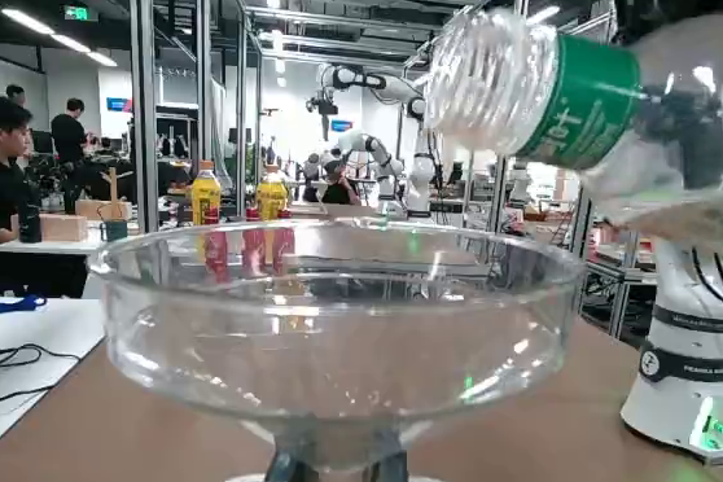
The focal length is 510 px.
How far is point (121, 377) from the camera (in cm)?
85.7
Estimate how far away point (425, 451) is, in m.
0.702
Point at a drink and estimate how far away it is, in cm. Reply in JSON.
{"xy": [669, 121], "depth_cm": 19.8}
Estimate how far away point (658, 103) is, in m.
0.197
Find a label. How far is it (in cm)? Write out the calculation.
Position in the image: (596, 92)
Endpoints: (552, 96), (628, 123)
Size in pixels = √((628 − 552)² + (123 − 96)²) = 81 px
Physical size ≈ 3.3 cm
Depth = focal length × physical size ÷ size in pixels = 510 × 3.3 ÷ 81 = 20.8 cm
